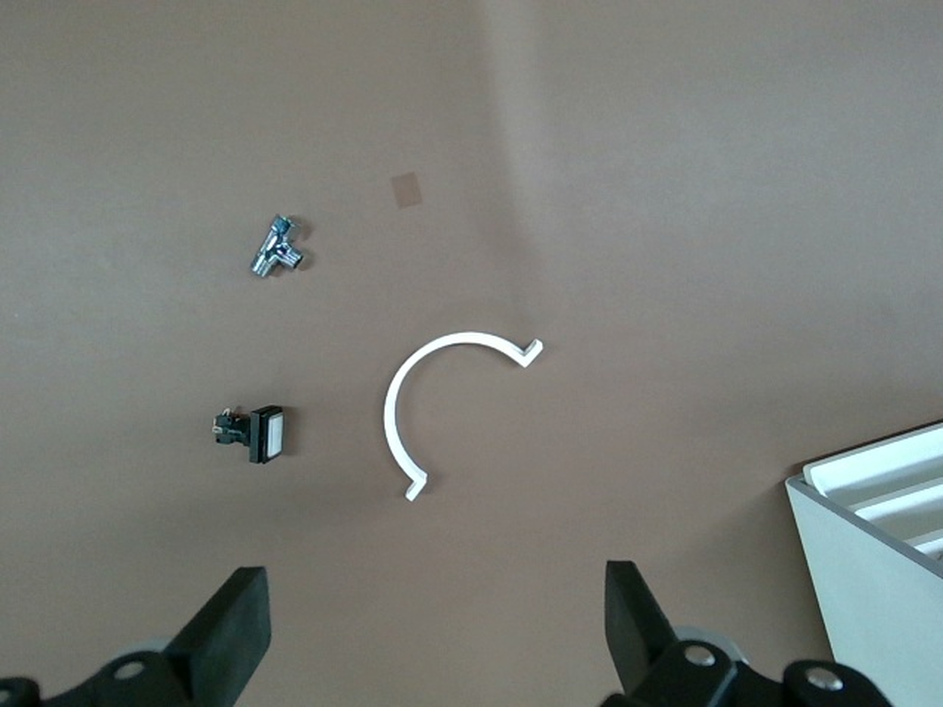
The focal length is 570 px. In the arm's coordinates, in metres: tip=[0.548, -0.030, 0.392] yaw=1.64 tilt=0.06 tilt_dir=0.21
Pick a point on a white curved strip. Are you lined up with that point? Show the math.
White curved strip: pixel (414, 366)
Where the gripper would land: (462, 363)
Offset right in the image ≈ -0.046 m
Offset up in the image ≈ -0.002 m
Image right, in the arm's axes = (cos(yaw), sin(yaw)) = (cos(1.64), sin(1.64)) = (-0.069, 0.998)
Image up, in the arm's axes = (-sin(yaw), cos(yaw)) = (-0.998, -0.069)
Move = offset right × image right + offset up × image up = -0.046 × (-0.069, 0.998) + (-0.002) × (-0.998, -0.069) = (0.005, -0.046) m
Goal = tip + move = (0.548, -0.030) + (0.005, -0.046) = (0.553, -0.076) m
Length of the move = √(0.005² + (-0.046)²) = 0.046 m
Lined up (within 0.02 m)? 0.046 ≥ 0.02, so no
